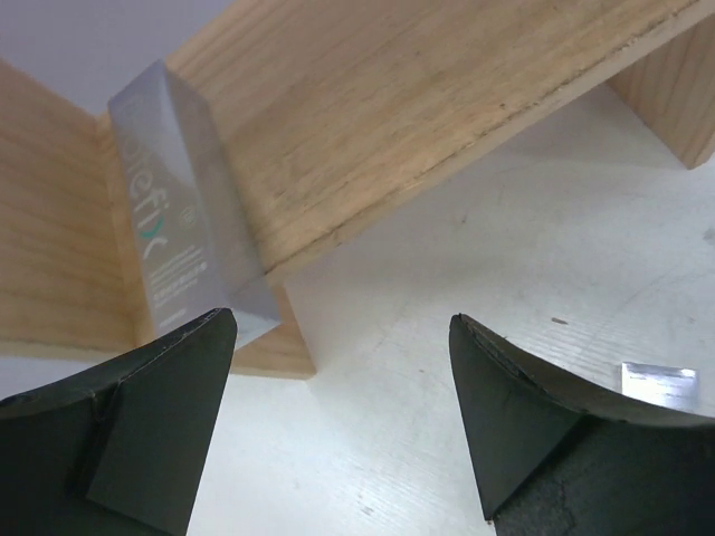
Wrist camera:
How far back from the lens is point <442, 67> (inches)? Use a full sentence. The distance between the camera and point <442, 67> comes out to 8.5 inches.
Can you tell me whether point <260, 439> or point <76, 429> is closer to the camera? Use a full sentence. Looking at point <260, 439> and point <76, 429>, what sits nearer the lens is point <76, 429>.
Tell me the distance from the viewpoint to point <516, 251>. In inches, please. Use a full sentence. Point <516, 251> has a depth from the camera of 15.4 inches.
